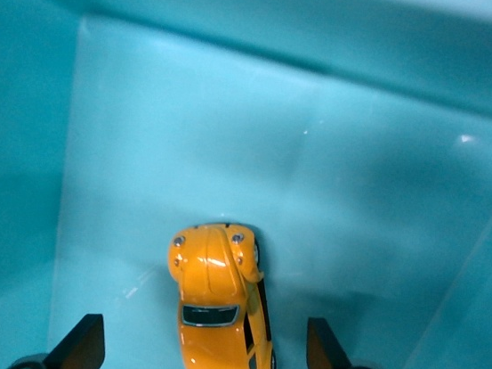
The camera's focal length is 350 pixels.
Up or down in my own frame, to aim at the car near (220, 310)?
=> Shift up.
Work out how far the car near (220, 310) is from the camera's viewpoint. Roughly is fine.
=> I'd say 7 inches.
